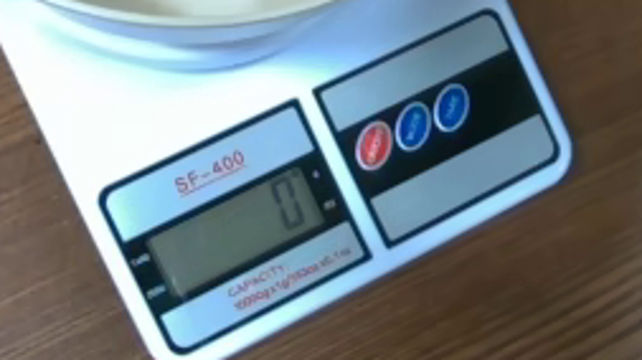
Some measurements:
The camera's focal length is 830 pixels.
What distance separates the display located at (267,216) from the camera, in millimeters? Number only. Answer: 255
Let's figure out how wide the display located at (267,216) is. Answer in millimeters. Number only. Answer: 20
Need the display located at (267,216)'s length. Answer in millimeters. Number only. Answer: 51
